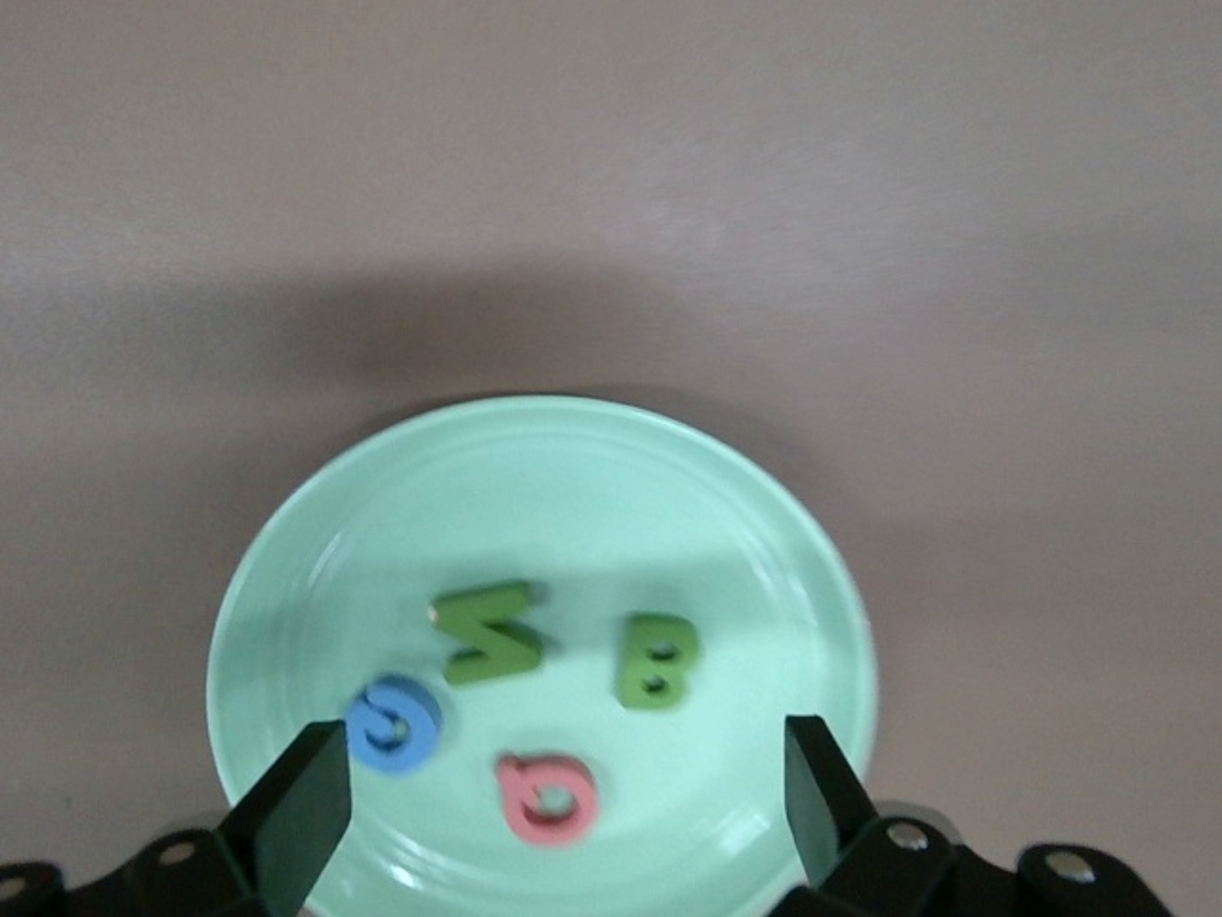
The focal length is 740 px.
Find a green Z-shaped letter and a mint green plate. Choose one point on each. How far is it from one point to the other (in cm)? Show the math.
Green Z-shaped letter: at (487, 633), depth ≈ 22.8 cm
Mint green plate: at (537, 480), depth ≈ 22.2 cm
Difference across the image ≈ 5.0 cm
Depth difference = 22.8 - 22.2 = 0.6 cm
Straight-line distance = √(difference across the image² + depth difference²) = √(5.0² + 0.6²) = 5.0 cm
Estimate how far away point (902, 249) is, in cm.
21.4
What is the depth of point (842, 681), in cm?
22.5
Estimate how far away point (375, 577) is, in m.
0.228
